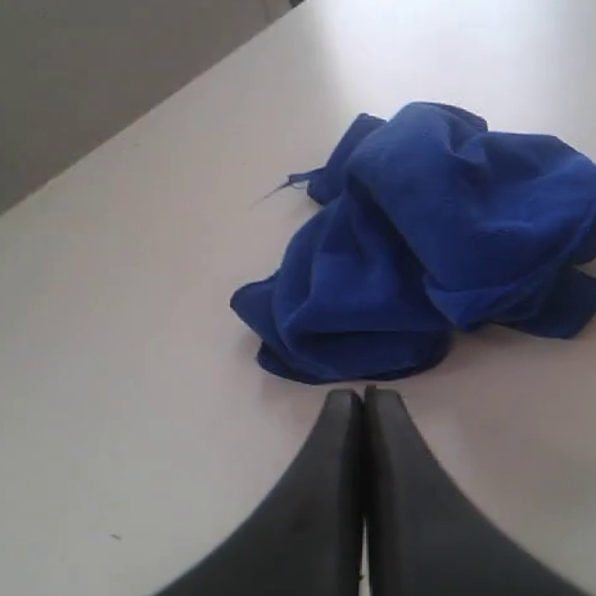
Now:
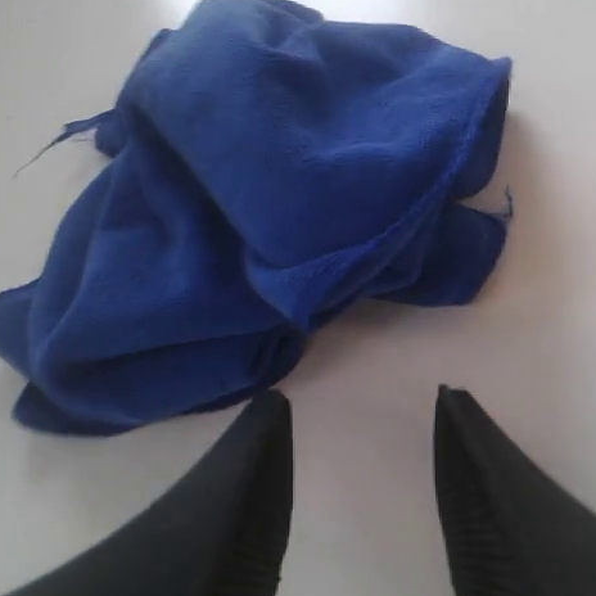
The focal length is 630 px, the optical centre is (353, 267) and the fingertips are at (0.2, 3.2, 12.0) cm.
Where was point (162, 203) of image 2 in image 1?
[366, 241]
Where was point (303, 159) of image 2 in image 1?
[474, 228]
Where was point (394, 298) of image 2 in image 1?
[516, 326]
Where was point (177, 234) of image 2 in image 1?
[377, 262]
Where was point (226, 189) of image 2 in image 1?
[418, 239]
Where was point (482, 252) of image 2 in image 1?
[585, 304]
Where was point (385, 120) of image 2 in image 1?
[529, 207]
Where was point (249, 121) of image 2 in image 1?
[439, 199]
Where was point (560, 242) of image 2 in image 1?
out of view
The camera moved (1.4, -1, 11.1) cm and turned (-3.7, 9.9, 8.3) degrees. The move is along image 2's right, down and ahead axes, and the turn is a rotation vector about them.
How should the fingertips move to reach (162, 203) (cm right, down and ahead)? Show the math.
In image 1: (366, 241)
Lens distortion: small
With the camera's turn undone = (366, 241) rotated by (3.7, -9.9, -8.3) degrees = (250, 206)
Shift in x = 250 - 162 = 88 px
Pixels from centre = 250 - 353 = -103 px
Depth = (focal length × move right - pixels from centre × move ahead) / shift = (630 × 1.4 - (-103) × 11.1) / 88 = (882 - (-1143.3)) / 88 = 2025.3 / 88 = 23.0 cm
Right of the camera = (x - centre x) × depth / focal length = (162 - 353) × 23.0 / 630 = -7.0 cm
Down from the camera = (y - centre y) × depth / focal length = (203 - 267) × 23.0 / 630 = -2.3 cm
Offset = (right, down, depth) - fingertips = (-7.0, -2.3, 23.0) - (0.2, 3.2, 12.0) = (-7.2, -5.5, 11.0) cm
Between the fingers? no
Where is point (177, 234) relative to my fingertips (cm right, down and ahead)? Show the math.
In image 1: (377, 262)
Lens distortion: small
With the camera's turn undone = (377, 262) rotated by (3.7, -9.9, -8.3) degrees = (264, 226)
Shift in x = 264 - 177 = 87 px
Pixels from centre = 264 - 353 = -89 px
Depth = (focal length × move right - pixels from centre × move ahead) / shift = (630 × 1.4 - (-89) × 11.1) / 87 = (882 - (-987.9)) / 87 = 1869.9 / 87 = 21.5 cm
Right of the camera = (x - centre x) × depth / focal length = (177 - 353) × 21.5 / 630 = -6.0 cm
Down from the camera = (y - centre y) × depth / focal length = (234 - 267) × 21.5 / 630 = -1.1 cm
Offset = (right, down, depth) - fingertips = (-6.0, -1.1, 21.5) - (0.2, 3.2, 12.0) = (-6.2, -4.3, 9.5) cm
Between the fingers? no
